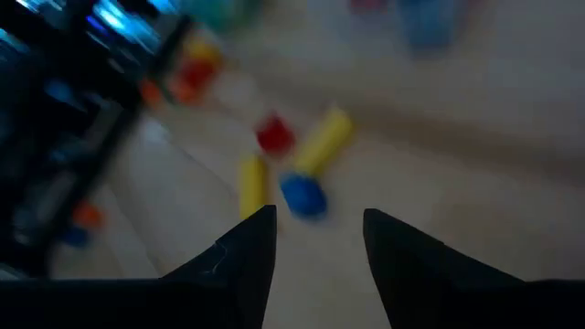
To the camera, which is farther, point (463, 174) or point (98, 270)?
point (98, 270)

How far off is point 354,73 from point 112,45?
0.48 metres

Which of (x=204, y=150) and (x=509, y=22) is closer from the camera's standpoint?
(x=509, y=22)

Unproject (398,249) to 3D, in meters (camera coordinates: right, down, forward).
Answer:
(0.027, 0.022, 0.078)

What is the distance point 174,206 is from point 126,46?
0.36 metres

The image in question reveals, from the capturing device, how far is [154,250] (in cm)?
37.6

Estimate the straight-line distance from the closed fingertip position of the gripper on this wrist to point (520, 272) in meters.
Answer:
0.14

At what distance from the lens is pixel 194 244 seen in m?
0.34

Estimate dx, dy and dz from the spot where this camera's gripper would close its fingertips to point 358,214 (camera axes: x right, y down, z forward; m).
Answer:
(0.040, 0.020, 0.128)

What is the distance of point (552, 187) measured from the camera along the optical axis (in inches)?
6.84

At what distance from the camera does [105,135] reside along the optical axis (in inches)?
22.57

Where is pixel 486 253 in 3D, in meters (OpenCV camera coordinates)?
(0.116, 0.054, 0.179)

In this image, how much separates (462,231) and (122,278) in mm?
414

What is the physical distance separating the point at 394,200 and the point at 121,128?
561 mm

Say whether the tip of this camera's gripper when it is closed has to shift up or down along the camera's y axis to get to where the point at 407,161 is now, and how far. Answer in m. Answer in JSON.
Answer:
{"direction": "up", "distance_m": 0.022}

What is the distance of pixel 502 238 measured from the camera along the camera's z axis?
17.8 centimetres

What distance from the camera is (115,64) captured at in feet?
1.79

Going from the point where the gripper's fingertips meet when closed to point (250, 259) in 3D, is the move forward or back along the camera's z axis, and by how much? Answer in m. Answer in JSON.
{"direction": "back", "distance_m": 0.041}

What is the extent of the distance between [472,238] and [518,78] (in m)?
0.12

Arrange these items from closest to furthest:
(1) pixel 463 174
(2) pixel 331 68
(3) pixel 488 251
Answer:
(3) pixel 488 251
(1) pixel 463 174
(2) pixel 331 68

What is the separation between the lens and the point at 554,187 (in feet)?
0.57

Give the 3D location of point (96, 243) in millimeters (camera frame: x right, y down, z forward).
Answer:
(-326, 127, 478)

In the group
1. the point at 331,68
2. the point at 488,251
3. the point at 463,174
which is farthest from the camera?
the point at 331,68

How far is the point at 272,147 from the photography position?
11.83 inches

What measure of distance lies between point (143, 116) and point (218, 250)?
58.3 centimetres

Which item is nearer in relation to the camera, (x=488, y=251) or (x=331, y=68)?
(x=488, y=251)

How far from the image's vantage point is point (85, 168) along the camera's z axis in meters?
0.57
